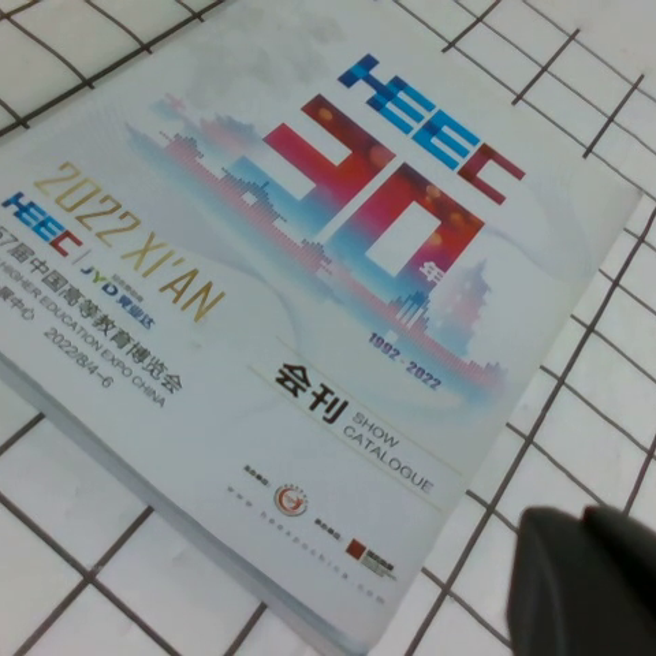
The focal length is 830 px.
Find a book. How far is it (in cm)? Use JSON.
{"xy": [283, 269], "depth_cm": 32.7}
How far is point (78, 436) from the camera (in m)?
0.28
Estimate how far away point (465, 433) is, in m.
0.32
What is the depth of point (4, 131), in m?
0.34
